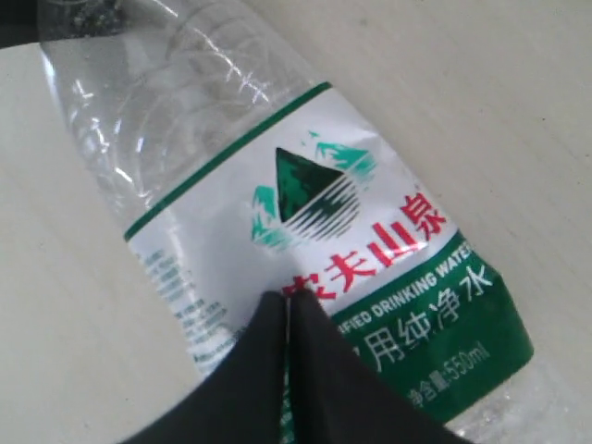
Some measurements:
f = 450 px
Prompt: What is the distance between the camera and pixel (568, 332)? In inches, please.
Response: 5.2 inches.

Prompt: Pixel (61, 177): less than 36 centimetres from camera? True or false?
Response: True.

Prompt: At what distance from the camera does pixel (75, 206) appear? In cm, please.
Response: 17.2 centimetres.

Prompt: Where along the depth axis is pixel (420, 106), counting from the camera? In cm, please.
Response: 14.0 centimetres.

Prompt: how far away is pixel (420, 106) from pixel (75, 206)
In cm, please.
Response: 12.9 centimetres.

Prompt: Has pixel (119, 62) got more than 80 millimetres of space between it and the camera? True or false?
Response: True.

